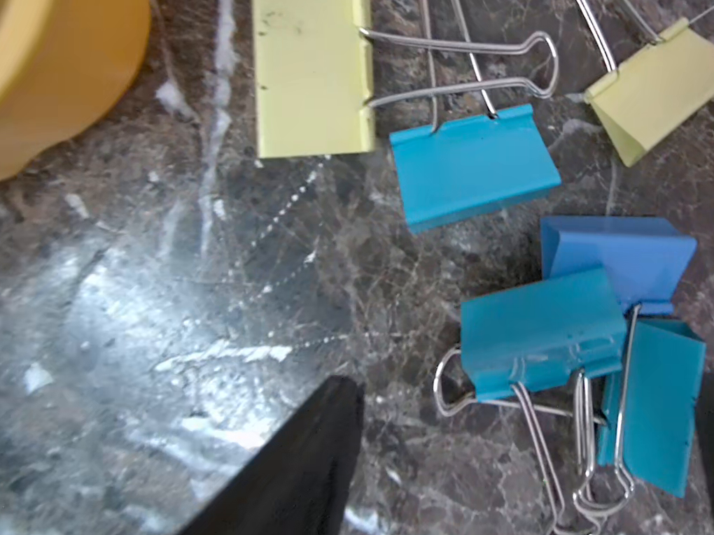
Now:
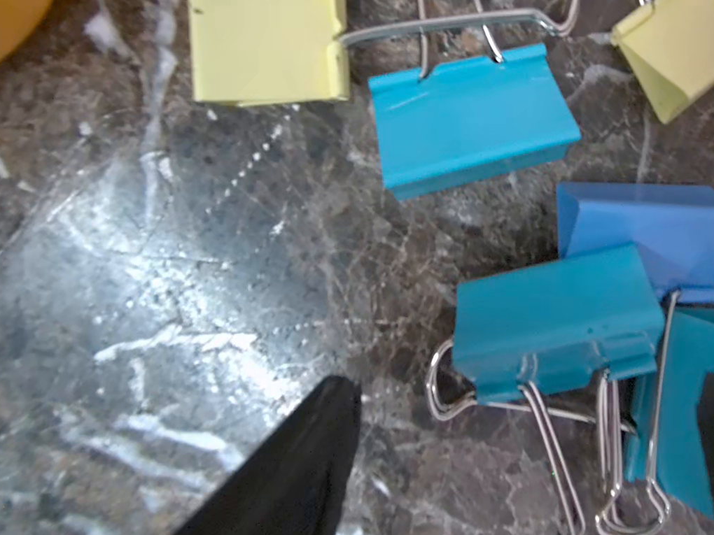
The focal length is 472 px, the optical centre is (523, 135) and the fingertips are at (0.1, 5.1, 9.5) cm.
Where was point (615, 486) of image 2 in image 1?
[589, 469]
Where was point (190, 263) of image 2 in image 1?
[237, 287]
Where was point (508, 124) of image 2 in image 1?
[502, 171]
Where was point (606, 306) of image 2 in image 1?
[580, 318]
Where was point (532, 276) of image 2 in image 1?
[520, 294]
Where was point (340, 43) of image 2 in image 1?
[369, 107]
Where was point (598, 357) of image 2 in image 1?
[574, 360]
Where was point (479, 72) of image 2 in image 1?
[478, 127]
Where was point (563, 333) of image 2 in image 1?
[546, 341]
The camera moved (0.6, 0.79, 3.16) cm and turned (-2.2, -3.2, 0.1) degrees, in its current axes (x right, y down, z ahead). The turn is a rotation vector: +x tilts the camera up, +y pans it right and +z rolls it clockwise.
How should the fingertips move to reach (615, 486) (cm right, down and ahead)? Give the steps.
In image 1: (589, 469)
Lens distortion: small
Corrected for the turn = (589, 469) rotated by (2.2, 3.2, -0.1) degrees = (615, 445)
Disparity in y = 445 − 486 = -41 px
Pixels from centre = 445 − 135 = 310 px
Depth = (focal length × move down − pixels from centre × move ahead) / disparity = (472 × 0.79 − 310 × 3.16) / (-41) = (372.88 − 979.6) / (-41) = -606.72 / (-41) = 14.8 cm
Right of the camera ≈ 2.9 cm
Down from the camera ≈ 10.3 cm
Offset = (right, down, depth) − fingertips = (2.9, 10.3, 14.8) − (0.1, 5.1, 9.5) = (2.8, 5.2, 5.3) cm
Between the fingers? no
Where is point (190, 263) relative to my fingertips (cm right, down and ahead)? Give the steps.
In image 1: (237, 287)
Lens distortion: small
Corrected for the turn = (237, 287) rotated by (2.2, 3.2, -0.1) degrees = (275, 263)
Disparity in x = 275 − 190 = 85 px
Pixels from centre = 275 − 523 = -248 px
Depth = (focal length × move right − pixels from centre × move ahead) / disparity = (472 × 0.6 − (-248) × 3.16) / 85 = (283.2 − (-783.68)) / 85 = 1066.88 / 85 = 12.6 cm
Right of the camera ≈ -8.9 cm
Down from the camera ≈ 3.2 cm
Offset = (right, down, depth) − fingertips = (-8.9, 3.2, 12.6) − (0.1, 5.1, 9.5) = (-9.0, -1.9, 3.1) cm
Between the fingers? no
